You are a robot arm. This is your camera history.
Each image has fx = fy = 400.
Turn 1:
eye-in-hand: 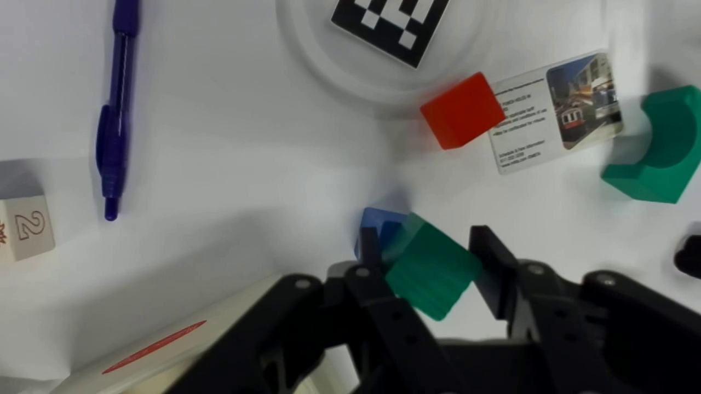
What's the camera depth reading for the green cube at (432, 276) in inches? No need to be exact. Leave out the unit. 6
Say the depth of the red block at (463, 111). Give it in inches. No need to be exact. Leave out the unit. 8
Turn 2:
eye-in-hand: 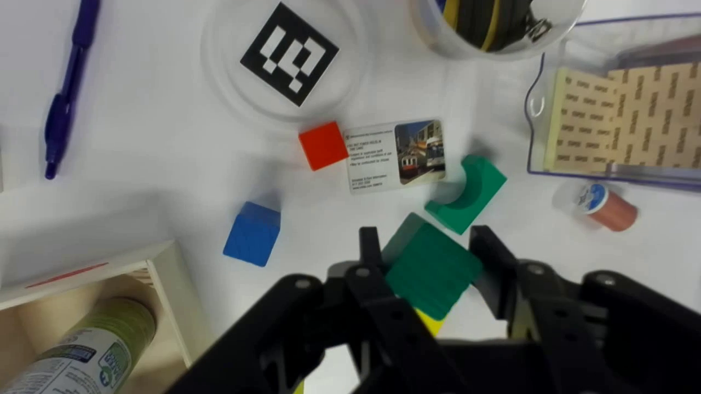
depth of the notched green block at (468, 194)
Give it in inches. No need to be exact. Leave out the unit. 14
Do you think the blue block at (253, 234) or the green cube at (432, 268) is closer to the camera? green cube
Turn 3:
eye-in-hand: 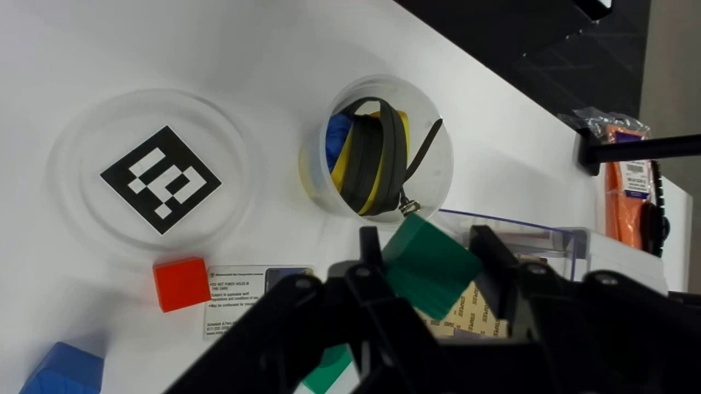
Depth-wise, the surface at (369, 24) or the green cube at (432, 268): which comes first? green cube at (432, 268)
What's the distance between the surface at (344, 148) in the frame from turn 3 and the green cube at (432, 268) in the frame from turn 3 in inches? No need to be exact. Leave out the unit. 7
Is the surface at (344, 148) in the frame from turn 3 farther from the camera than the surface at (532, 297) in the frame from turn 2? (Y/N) Y
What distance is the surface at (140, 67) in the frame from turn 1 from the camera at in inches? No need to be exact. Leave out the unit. 8
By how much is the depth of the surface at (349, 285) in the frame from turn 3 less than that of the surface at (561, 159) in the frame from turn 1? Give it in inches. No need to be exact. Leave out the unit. 5
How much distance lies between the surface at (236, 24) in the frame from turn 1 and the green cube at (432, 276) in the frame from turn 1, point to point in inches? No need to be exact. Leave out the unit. 7
